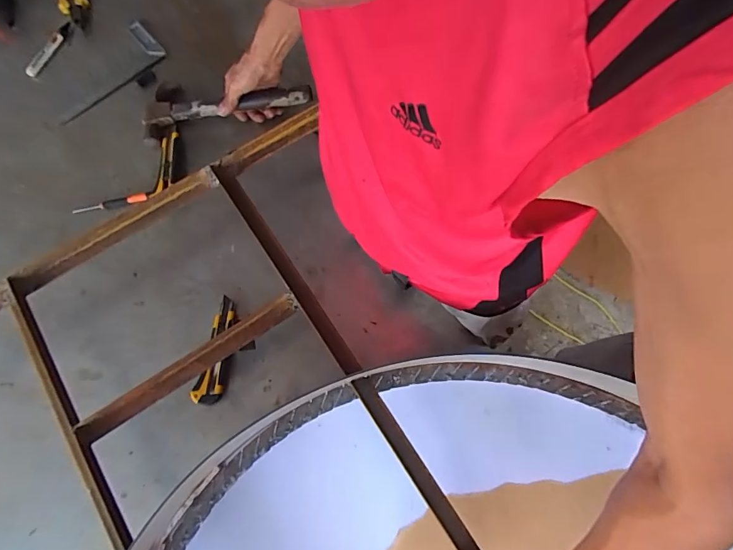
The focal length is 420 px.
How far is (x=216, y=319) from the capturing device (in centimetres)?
63.3

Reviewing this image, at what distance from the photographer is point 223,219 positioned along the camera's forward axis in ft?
2.209

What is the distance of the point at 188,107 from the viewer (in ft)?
2.358

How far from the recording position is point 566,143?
0.525 feet

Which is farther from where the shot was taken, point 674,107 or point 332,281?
point 332,281

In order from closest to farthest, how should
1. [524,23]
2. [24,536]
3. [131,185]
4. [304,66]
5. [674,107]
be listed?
1. [674,107]
2. [524,23]
3. [24,536]
4. [131,185]
5. [304,66]

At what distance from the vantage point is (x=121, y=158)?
75.3cm

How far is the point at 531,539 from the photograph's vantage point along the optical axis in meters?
0.588

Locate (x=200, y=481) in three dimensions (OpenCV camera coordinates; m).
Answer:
(-0.205, 0.254, 0.510)

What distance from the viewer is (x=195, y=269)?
25.88 inches

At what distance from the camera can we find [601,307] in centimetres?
138.2

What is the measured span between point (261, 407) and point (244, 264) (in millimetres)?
226

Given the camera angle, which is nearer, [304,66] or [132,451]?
[132,451]

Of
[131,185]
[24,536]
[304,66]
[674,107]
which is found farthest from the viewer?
[304,66]

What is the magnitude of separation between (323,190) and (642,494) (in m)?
0.615

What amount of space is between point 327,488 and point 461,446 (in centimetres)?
19.7

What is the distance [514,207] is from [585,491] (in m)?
0.562

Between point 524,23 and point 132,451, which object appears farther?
point 132,451

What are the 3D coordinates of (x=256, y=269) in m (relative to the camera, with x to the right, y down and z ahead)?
(-0.181, -0.009, 0.686)

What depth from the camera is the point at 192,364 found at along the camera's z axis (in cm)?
54.6

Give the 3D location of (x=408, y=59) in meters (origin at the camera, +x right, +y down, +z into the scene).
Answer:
(0.020, -0.103, 0.204)

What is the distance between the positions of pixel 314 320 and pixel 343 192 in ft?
0.643

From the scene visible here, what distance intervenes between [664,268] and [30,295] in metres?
0.724
